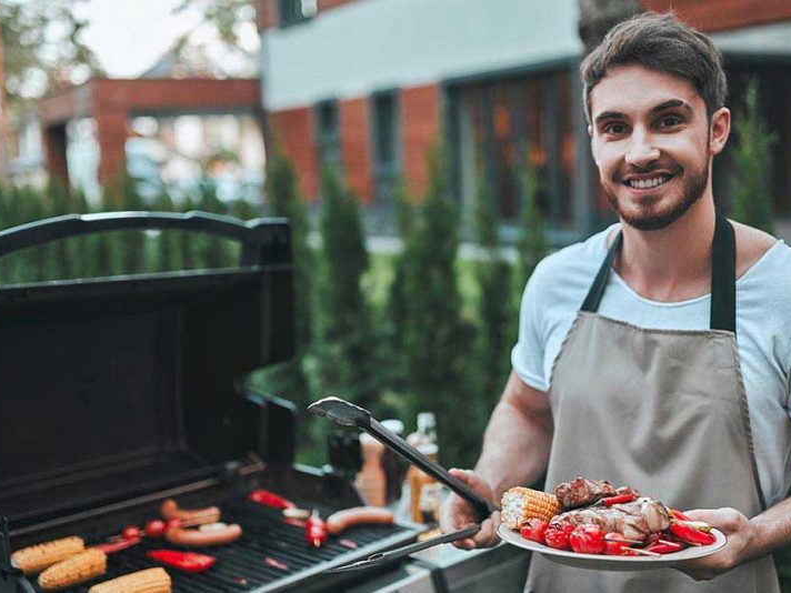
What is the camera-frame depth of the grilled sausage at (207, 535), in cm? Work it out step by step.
Edges: (163, 538), (242, 531)
Physical size across the view ≈ 18.9 cm
Size in pixels = sqrt((242 - 163)^2 + (538 - 531)^2) = 79 px
Focal length ≈ 1000 px
Distance from the camera = focal length * physical size / size in pixels = 1000 * 18.9 / 79 = 239.2 cm
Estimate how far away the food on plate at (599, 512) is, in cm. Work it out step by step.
Edges: (501, 510), (723, 536)
Physical size across the view ≈ 36.5 cm
Size in pixels = sqrt((723 - 501)^2 + (536 - 510)^2) = 224 px
Distance from the camera = focal length * physical size / size in pixels = 1000 * 36.5 / 224 = 162.9 cm
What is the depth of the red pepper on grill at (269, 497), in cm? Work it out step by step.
Edges: (250, 492), (295, 507)
Physical size across the view ≈ 12.6 cm
Size in pixels = sqrt((295 - 250)^2 + (507 - 492)^2) = 47 px
Distance from the camera = focal length * physical size / size in pixels = 1000 * 12.6 / 47 = 268.1 cm
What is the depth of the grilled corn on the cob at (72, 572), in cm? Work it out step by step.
Edges: (37, 582), (107, 557)
Physical size across the view ≈ 15.9 cm
Size in pixels = sqrt((107 - 37)^2 + (582 - 557)^2) = 74 px
Distance from the camera = focal length * physical size / size in pixels = 1000 * 15.9 / 74 = 214.9 cm
